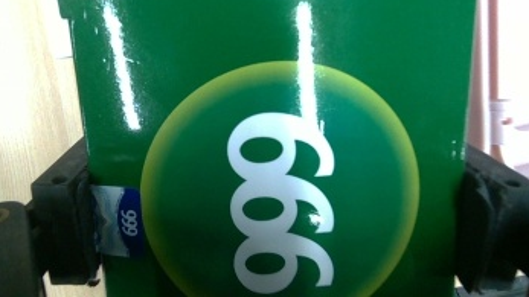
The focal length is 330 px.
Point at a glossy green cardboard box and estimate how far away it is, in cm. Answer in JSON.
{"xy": [273, 83], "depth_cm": 6.3}
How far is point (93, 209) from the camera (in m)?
0.07
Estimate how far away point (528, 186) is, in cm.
6.3
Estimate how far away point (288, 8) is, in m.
0.06
